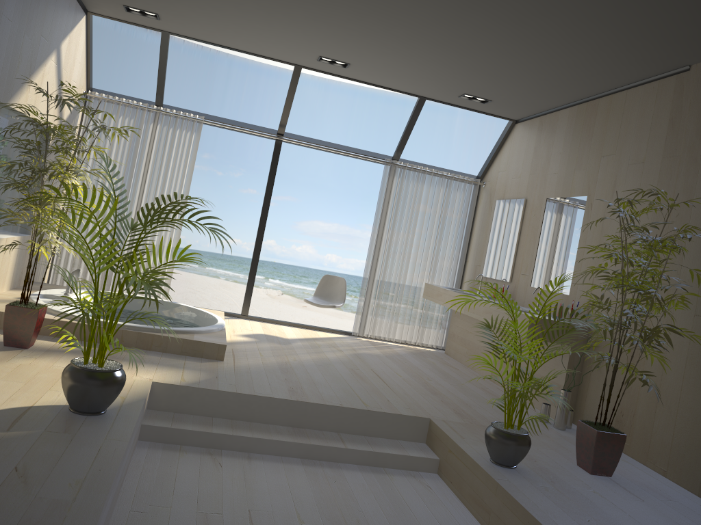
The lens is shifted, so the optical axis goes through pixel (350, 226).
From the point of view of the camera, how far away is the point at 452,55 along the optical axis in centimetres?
502

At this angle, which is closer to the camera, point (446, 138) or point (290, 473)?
point (290, 473)

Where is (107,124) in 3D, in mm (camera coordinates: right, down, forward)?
(-2555, -1077, 6381)

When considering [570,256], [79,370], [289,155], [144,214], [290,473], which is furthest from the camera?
[289,155]

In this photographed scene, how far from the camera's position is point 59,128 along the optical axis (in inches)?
157

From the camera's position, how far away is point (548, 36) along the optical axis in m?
4.25

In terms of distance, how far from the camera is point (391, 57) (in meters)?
5.40

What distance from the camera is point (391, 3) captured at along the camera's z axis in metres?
4.20

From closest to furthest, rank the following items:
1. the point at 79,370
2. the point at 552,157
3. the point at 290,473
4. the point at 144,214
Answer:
1. the point at 79,370
2. the point at 144,214
3. the point at 290,473
4. the point at 552,157

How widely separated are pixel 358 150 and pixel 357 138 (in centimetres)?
1041

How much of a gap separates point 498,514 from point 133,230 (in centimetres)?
242

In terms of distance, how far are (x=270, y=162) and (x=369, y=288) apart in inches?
419

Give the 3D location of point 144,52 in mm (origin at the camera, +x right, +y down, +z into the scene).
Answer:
(-5323, -4488, 15680)

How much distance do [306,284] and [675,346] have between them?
13.7 metres

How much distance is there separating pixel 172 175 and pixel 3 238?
2.03 m

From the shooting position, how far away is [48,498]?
6.88ft

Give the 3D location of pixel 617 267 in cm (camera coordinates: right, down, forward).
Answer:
(204, 32, 462)

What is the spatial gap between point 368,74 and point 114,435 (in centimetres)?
430

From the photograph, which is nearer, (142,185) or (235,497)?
(235,497)

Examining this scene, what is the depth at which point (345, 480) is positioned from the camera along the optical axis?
3.44 metres

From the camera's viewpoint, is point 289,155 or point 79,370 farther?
point 289,155

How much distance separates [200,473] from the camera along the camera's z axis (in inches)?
125

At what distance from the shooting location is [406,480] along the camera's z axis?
3.63 meters
